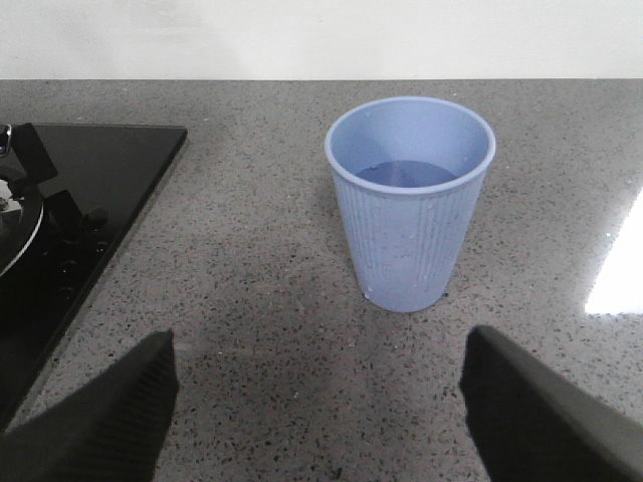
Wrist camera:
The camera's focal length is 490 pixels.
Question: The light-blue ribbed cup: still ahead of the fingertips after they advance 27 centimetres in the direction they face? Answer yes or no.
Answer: no

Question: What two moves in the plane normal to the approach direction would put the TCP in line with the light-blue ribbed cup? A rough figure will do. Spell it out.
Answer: right by four centimetres, up by zero centimetres

